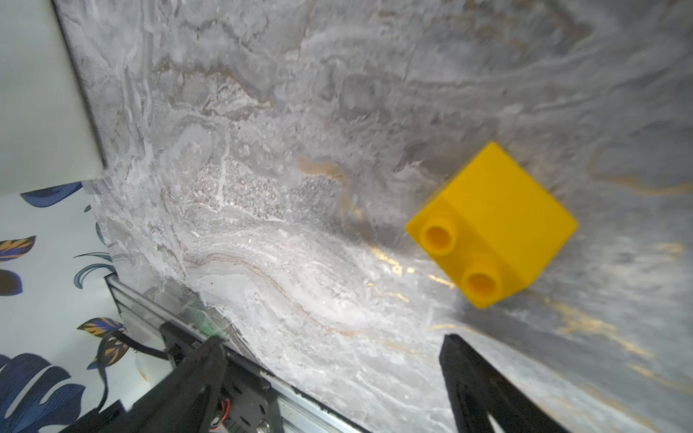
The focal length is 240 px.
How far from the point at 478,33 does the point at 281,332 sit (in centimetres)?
19.6

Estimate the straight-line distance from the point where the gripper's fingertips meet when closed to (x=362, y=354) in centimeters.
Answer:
6.1

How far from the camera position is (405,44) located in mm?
89

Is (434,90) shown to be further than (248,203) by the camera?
No

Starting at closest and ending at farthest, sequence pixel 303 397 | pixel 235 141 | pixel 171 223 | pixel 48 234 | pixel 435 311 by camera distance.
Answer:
pixel 435 311
pixel 235 141
pixel 303 397
pixel 171 223
pixel 48 234

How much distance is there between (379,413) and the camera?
153mm

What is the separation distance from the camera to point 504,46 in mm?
75

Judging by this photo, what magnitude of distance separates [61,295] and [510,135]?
0.584m

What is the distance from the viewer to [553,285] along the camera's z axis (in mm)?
86

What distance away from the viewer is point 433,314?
0.114 metres

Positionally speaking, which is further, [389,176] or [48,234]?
[48,234]

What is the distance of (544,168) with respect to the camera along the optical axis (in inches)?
3.07

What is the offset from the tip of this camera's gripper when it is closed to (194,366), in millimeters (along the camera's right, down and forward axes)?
(-45, -5, -18)

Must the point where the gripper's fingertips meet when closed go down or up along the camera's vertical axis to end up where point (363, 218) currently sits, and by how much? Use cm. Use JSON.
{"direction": "up", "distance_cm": 4.8}

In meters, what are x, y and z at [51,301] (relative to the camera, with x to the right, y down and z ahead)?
(-0.431, 0.127, 0.367)

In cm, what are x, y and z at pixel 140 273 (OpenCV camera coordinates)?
(-26.1, 7.7, 32.4)

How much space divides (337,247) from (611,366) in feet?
0.363

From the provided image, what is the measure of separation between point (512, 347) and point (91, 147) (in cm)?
40.1

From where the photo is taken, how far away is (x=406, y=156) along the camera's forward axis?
100mm

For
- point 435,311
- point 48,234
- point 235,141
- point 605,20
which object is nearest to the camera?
point 605,20

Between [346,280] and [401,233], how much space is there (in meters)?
0.044

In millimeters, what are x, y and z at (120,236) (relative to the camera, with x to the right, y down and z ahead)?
(-289, 31, 325)

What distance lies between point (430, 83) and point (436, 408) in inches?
5.80

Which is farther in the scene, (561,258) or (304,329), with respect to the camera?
(304,329)

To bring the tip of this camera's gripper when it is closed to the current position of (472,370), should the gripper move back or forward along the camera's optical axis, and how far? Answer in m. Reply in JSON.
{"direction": "back", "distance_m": 0.019}

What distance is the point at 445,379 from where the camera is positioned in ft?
0.309

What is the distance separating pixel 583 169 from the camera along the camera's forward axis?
73 mm
